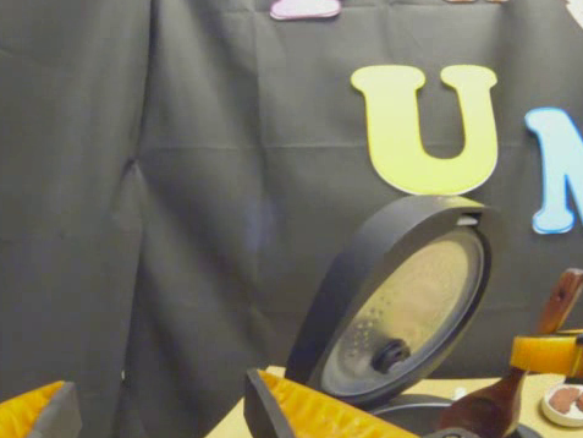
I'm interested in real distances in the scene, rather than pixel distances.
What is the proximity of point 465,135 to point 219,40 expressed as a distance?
67.1 cm

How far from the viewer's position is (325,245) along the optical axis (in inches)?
34.15

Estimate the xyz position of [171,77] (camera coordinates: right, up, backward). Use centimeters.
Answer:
(-29.5, 42.0, -92.0)

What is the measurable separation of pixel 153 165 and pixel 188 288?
0.359 m

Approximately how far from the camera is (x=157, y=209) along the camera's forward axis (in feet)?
2.993

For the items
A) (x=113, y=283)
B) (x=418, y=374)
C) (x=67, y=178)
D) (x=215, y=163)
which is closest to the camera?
(x=418, y=374)

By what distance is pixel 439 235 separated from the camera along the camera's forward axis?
0.316 metres

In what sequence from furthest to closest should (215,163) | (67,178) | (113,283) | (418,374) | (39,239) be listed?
(215,163)
(113,283)
(67,178)
(39,239)
(418,374)

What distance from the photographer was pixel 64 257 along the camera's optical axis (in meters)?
0.676

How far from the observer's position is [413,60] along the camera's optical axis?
84.5 cm

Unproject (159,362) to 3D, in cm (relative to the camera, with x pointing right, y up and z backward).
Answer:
(-32.4, -44.5, -94.0)

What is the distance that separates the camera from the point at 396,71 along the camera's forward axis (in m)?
0.843

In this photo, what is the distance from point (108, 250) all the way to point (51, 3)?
665 millimetres

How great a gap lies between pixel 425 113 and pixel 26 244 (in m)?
0.892

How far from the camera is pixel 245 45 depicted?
0.912m

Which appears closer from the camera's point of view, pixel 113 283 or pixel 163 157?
pixel 113 283

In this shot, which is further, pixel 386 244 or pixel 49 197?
pixel 49 197

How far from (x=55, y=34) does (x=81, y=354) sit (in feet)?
2.645

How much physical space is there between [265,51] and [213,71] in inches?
5.87

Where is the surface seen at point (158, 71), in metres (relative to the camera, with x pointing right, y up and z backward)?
(-0.336, 0.449, -0.926)

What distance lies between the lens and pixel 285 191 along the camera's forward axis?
882mm

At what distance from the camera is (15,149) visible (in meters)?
0.557

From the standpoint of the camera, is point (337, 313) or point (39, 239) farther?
point (39, 239)
